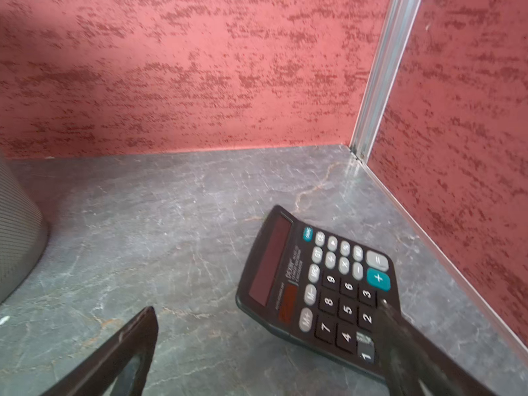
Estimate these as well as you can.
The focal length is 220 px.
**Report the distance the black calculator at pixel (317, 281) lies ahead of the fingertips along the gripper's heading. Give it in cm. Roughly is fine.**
Approx. 9 centimeters.

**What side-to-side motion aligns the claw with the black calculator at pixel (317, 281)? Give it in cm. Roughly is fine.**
Right 5 centimeters.

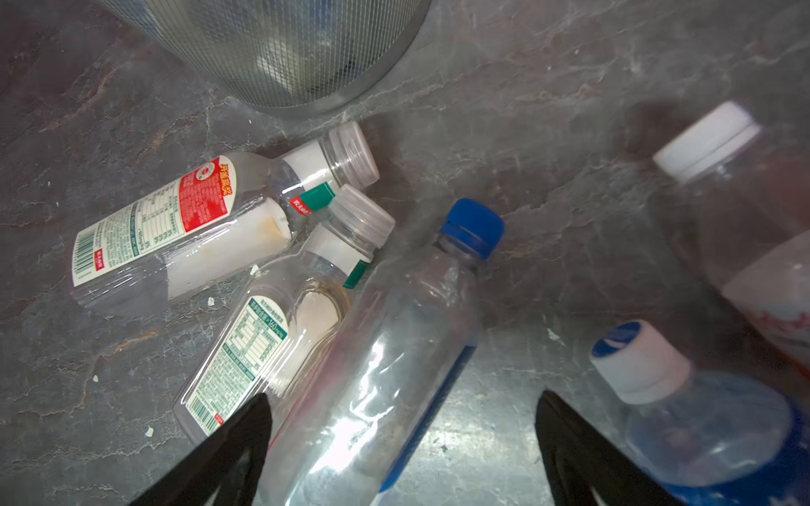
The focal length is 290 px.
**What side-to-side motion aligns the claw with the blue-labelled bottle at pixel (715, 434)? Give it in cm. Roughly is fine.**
Right 12 centimeters.

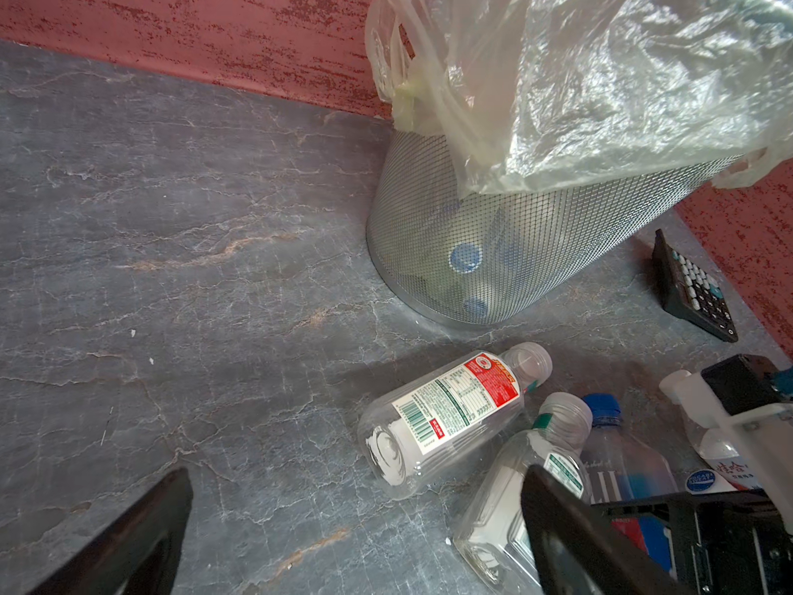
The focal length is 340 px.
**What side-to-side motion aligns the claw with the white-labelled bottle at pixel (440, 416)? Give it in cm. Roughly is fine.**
Right 6 centimeters.

